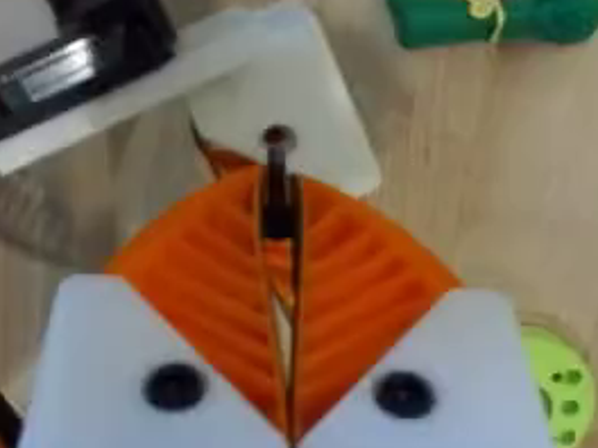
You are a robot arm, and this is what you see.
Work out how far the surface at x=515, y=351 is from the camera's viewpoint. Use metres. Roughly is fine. Approximately 0.15 metres.
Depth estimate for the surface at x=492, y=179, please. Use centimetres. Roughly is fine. The camera is 42 centimetres from the surface at x=492, y=179.
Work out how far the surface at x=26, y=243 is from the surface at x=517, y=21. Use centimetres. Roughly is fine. roughly 26 centimetres
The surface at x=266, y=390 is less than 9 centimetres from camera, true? no
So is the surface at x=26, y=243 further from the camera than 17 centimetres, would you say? yes
